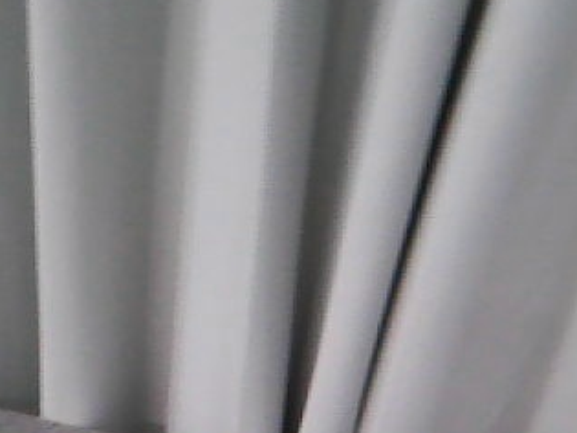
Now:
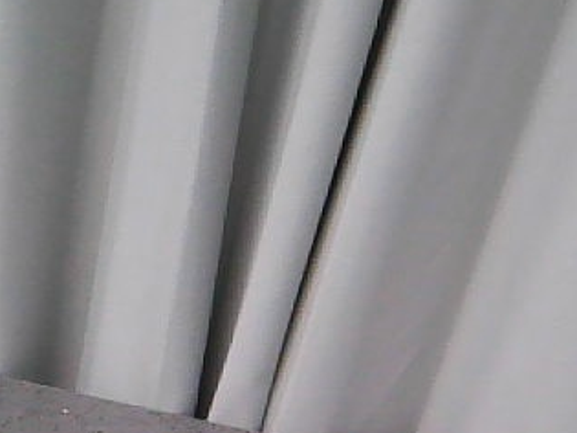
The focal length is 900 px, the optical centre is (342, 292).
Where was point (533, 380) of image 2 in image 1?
out of view
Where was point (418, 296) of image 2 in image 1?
[503, 348]
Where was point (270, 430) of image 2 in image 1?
out of view
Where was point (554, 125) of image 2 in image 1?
out of view
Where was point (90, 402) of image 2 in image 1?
out of view
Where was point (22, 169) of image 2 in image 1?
[81, 237]
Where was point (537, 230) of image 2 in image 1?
out of view
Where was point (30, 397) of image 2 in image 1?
out of view
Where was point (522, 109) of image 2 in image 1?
out of view
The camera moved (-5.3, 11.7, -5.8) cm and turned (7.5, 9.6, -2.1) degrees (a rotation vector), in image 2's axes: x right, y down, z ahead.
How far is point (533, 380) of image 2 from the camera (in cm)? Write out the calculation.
Same point in image 1: out of view, so can't triangulate
Depth ~ 67.3 cm
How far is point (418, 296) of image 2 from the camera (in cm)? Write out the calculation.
Same point in image 1: (503, 348)
Lens distortion: small
Without the rotation = (503, 348) rotated by (-7.5, -9.6, 2.1) degrees = (347, 470)
Shift in y = 470 - 296 = 174 px
Pixels from centre = 470 - 292 = 178 px
Depth = (focal length * move down - pixels from centre * move ahead) / shift = (900 * 11.7 - 178 * (-5.8)) / 174 = (10530 - (-1032.4)) / 174 = 11562.4 / 174 = 66.5 cm
